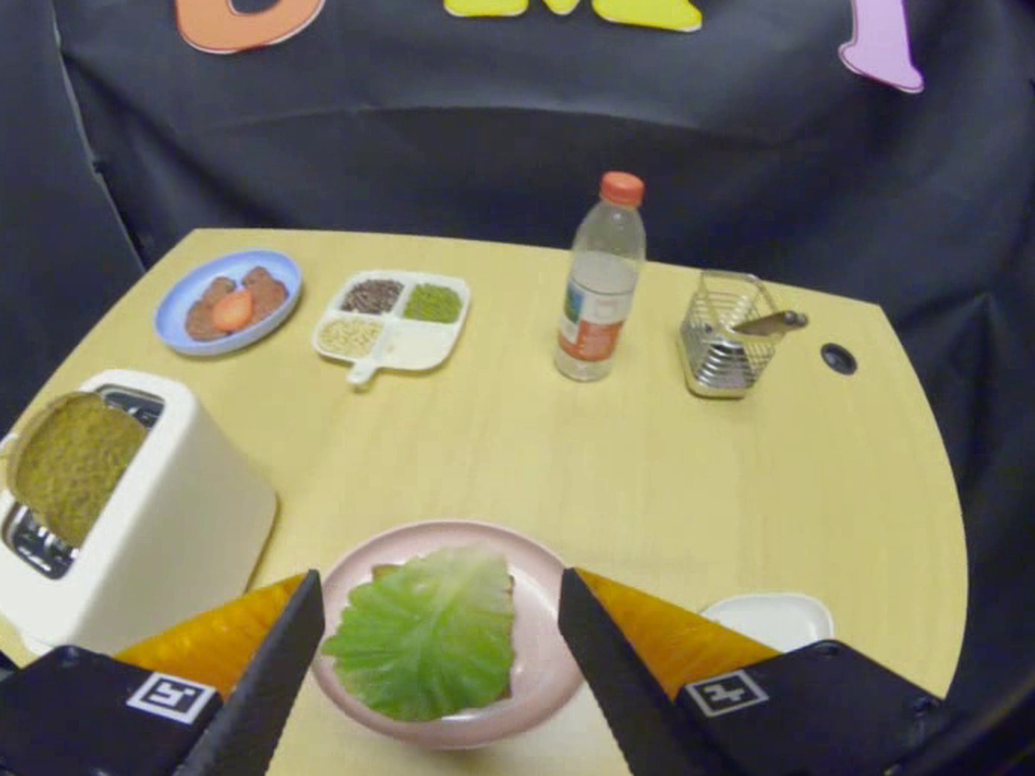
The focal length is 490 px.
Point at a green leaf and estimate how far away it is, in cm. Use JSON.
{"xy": [418, 646], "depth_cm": 27.4}
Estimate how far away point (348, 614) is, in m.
0.30
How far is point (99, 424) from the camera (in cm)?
22.8
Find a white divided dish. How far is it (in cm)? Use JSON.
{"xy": [412, 347], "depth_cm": 51.1}
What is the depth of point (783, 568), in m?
0.31
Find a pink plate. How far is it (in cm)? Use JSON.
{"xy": [545, 676], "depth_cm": 26.6}
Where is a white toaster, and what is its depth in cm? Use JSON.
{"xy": [162, 558], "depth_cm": 23.0}
